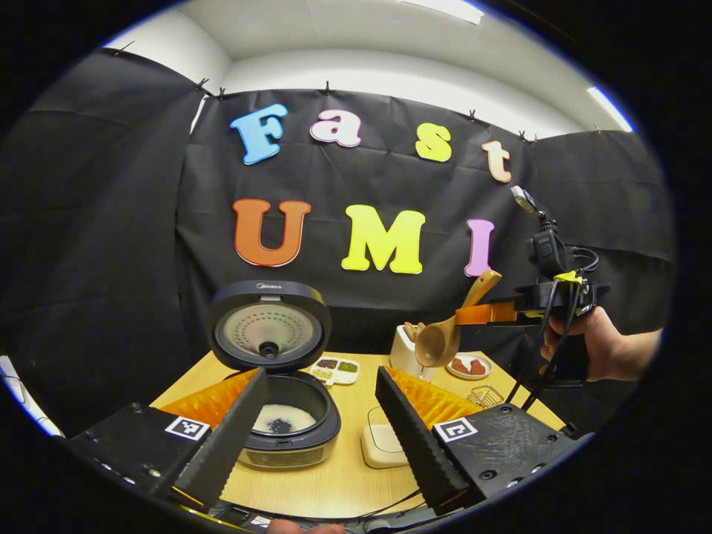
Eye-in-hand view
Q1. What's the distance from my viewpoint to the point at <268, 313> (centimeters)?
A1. About 36.9 cm.

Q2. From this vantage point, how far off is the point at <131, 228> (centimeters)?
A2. The camera is 54.2 cm from the point at <131, 228>.

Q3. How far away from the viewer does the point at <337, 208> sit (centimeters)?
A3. The point at <337, 208> sits about 93.7 cm away.

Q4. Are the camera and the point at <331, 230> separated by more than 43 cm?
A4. yes

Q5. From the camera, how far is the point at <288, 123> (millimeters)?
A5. The point at <288, 123> sits about 841 mm away.

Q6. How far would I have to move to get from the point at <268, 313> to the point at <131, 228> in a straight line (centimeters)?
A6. Looks like 70.8 cm.

